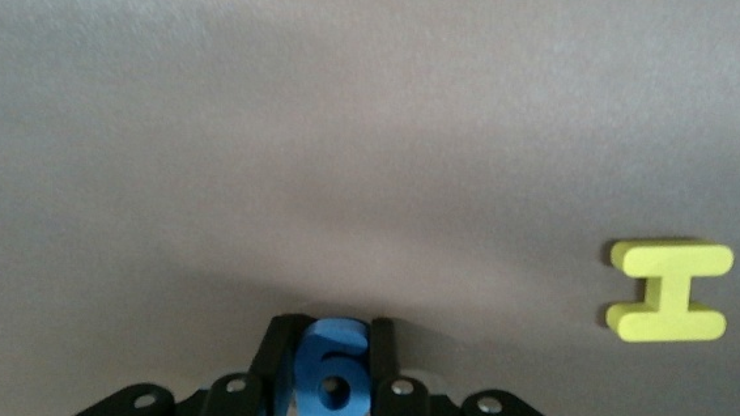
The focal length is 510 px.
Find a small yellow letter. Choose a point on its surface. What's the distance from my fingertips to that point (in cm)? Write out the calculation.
Where the fingertips would meet: at (331, 363), depth ≈ 16.4 cm
Small yellow letter: at (668, 263), depth ≈ 14.6 cm
Forward = object depth - fingertip depth = 14.6 - 16.4 = -1.8 cm
Right of the fingertips ≈ 9.9 cm
Down from the fingertips ≈ -3.6 cm
Straight-line distance = √(forward² + right² + down²) = √((-1.8)² + 9.9² + (-3.6)²) = 10.7 cm
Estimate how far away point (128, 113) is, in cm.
14.7
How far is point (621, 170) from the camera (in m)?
0.15
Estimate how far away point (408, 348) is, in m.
0.16
